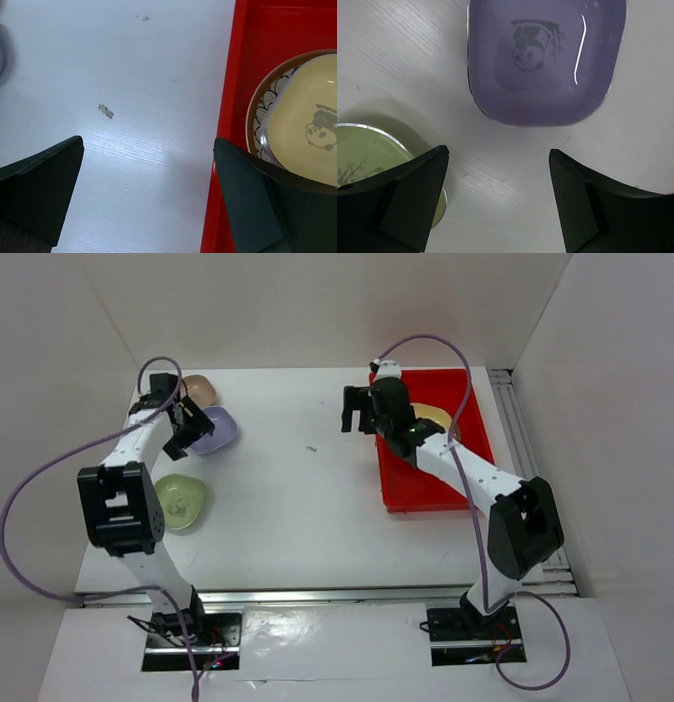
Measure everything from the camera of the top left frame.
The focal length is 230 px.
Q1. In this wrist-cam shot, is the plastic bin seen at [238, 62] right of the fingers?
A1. Yes

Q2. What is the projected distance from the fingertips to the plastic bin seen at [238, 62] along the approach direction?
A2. Approximately 5.0 inches

